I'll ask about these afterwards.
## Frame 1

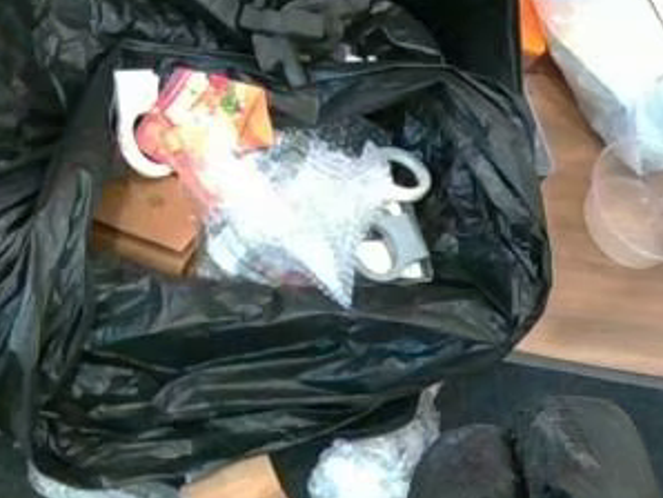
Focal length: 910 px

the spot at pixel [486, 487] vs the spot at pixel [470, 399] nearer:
spot at pixel [486, 487]
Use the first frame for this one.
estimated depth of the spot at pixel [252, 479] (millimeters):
835
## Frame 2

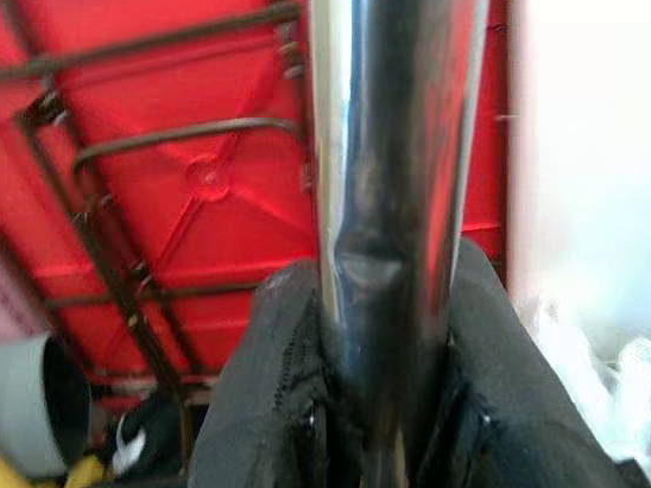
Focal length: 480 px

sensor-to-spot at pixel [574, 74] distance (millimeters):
678
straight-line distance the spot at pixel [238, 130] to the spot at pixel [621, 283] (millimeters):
723
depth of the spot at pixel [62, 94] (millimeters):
685
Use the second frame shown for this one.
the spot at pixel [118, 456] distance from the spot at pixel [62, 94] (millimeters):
785
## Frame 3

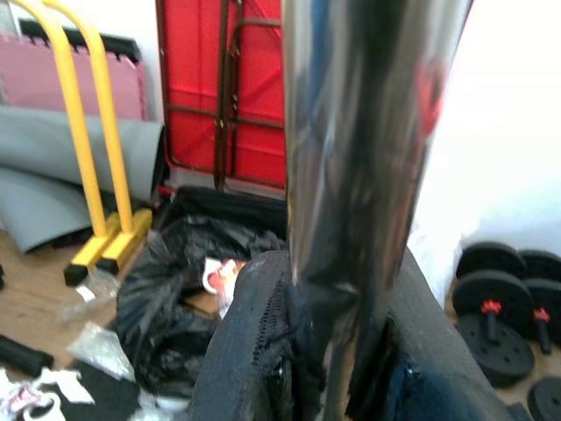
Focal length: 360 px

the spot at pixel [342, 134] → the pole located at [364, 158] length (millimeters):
7
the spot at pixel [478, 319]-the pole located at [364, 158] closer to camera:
pole located at [364, 158]
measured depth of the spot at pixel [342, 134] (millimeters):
70
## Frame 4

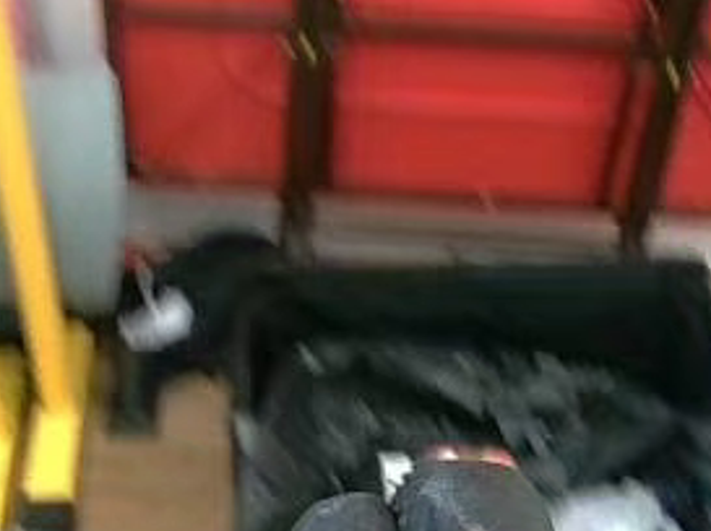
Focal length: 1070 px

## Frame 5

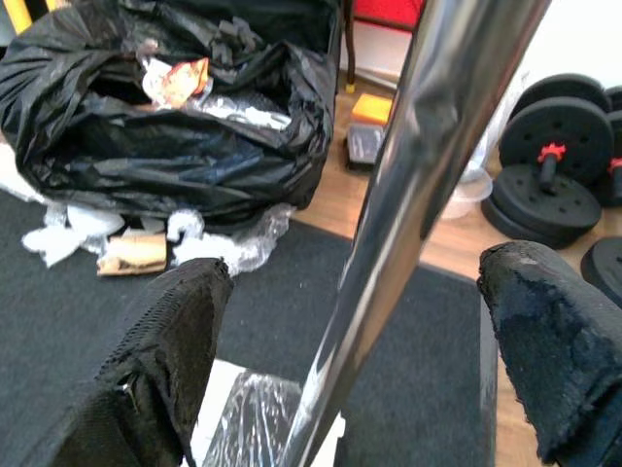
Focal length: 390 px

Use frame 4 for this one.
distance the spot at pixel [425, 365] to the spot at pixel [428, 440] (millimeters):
75
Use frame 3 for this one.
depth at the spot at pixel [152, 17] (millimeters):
1168
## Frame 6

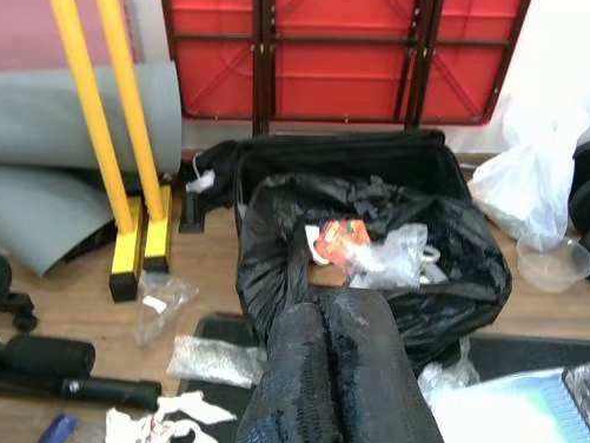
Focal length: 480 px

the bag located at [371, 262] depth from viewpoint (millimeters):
918
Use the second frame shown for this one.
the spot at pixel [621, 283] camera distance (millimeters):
880
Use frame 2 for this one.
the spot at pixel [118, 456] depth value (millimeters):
1063
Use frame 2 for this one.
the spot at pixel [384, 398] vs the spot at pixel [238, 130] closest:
spot at pixel [384, 398]
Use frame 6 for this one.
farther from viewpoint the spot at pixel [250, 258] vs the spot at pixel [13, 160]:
spot at pixel [13, 160]
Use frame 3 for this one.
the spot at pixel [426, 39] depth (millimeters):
62
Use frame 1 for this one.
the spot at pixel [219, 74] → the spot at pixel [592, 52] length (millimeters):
500
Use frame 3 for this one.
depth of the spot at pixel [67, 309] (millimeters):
974
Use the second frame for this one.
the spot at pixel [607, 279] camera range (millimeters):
878
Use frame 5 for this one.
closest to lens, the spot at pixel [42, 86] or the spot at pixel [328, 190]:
spot at pixel [42, 86]
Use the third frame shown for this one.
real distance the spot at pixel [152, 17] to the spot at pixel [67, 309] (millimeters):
938
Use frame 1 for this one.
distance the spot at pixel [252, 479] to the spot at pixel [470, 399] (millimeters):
249
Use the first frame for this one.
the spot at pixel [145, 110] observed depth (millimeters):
822
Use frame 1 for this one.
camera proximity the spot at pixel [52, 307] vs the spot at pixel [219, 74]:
spot at pixel [52, 307]
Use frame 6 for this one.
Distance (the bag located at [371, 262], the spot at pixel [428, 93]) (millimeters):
602
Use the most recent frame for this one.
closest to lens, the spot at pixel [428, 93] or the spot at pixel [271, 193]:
spot at pixel [271, 193]
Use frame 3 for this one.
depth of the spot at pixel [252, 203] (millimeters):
1011
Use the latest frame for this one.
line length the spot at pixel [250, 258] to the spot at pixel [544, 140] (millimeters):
855
